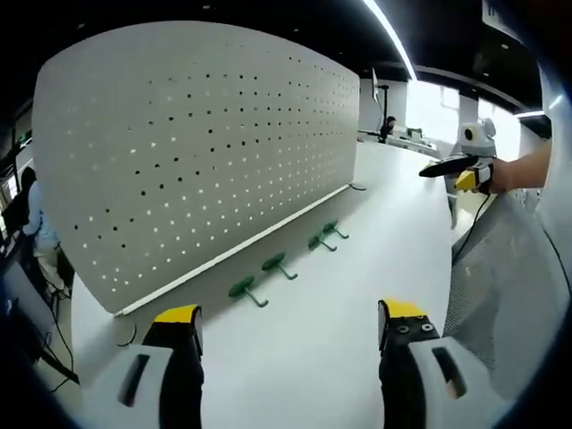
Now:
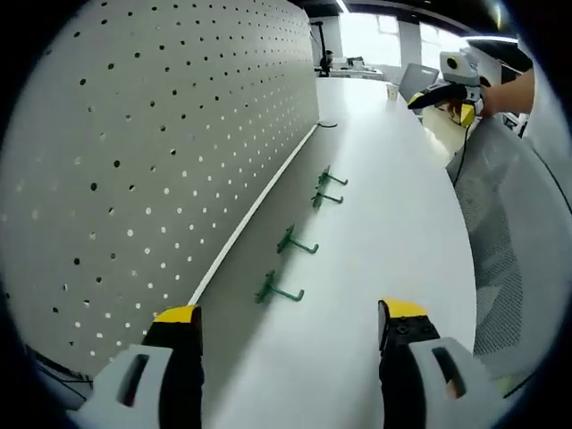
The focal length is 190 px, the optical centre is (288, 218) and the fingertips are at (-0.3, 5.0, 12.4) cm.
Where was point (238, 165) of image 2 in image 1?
[248, 201]
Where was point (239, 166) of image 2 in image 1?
[248, 202]
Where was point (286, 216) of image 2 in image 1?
[283, 248]
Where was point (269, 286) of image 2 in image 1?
[244, 288]
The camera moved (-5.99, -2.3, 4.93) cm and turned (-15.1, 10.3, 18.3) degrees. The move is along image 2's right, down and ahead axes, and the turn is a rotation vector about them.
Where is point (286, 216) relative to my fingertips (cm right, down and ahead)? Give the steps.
Match in image 1: (283, 248)
Lens distortion: small
With the camera's turn undone = (283, 248) rotated by (15.1, -10.3, -18.3) degrees = (251, 204)
Disparity in x = 251 - 286 = -35 px
Pixels from centre = 251 - 288 = -37 px
Depth = (focal length × move right - pixels from centre × move ahead) / disparity = (190 × (-5.99) - (-37) × 4.93) / (-35) = (-1138.1 - (-182.41)) / (-35) = -955.69 / (-35) = 27.3 cm
Right of the camera = (x - centre x) × depth / focal length = (286 - 288) × 27.3 / 190 = -0.3 cm
Down from the camera = (y - centre y) × depth / focal length = (216 - 218) × 27.3 / 190 = -0.3 cm
Offset = (right, down, depth) - fingertips = (-0.3, -0.3, 27.3) - (-0.3, 5.0, 12.4) = (0.0, -5.3, 14.9) cm
Between the fingers? no
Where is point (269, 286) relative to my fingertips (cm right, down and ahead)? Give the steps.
Match in image 1: (244, 288)
Lens distortion: small
With the camera's turn undone = (244, 288) rotated by (15.1, -10.3, -18.3) degrees = (227, 253)
Disparity in x = 227 - 269 = -42 px
Pixels from centre = 227 - 288 = -61 px
Depth = (focal length × move right - pixels from centre × move ahead) / disparity = (190 × (-5.99) - (-61) × 4.93) / (-42) = (-1138.1 - (-300.73)) / (-42) = -837.37 / (-42) = 19.9 cm
Right of the camera ≈ -2.2 cm
Down from the camera ≈ 7.5 cm
Offset = (right, down, depth) - fingertips = (-2.2, 7.5, 19.9) - (-0.3, 5.0, 12.4) = (-1.9, 2.5, 7.5) cm
Between the fingers? no
